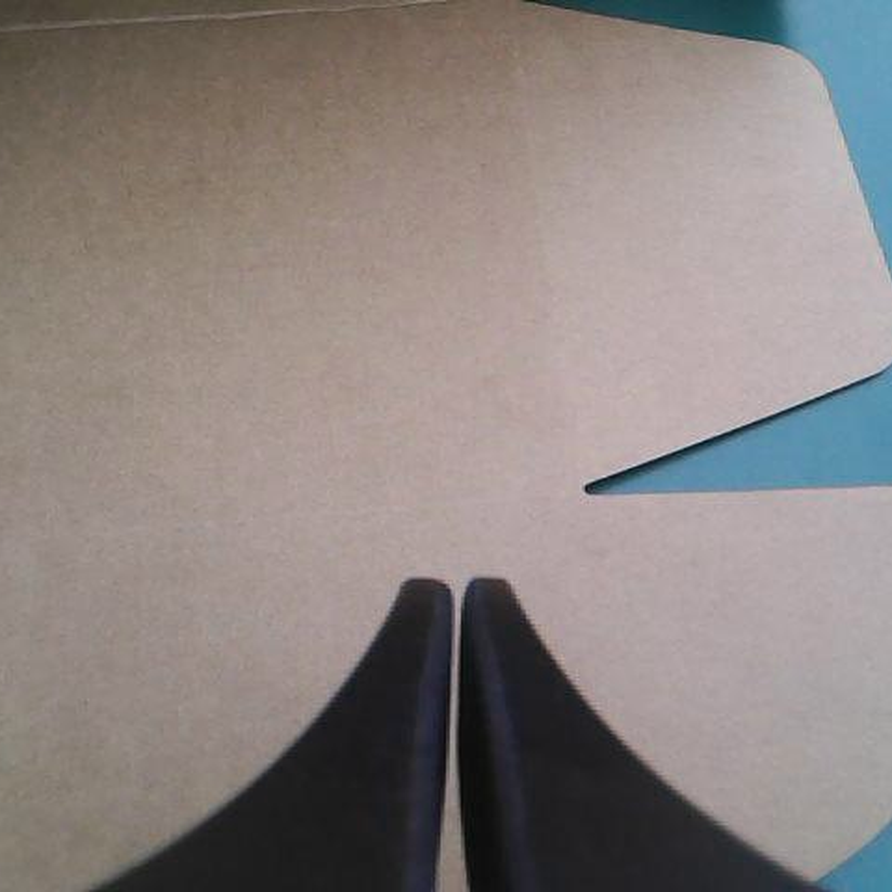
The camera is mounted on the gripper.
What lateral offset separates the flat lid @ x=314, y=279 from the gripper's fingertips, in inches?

1.5 in to the left.

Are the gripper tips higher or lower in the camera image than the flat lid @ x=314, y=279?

Lower.

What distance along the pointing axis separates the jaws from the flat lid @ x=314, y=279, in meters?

Around 0.157 m.

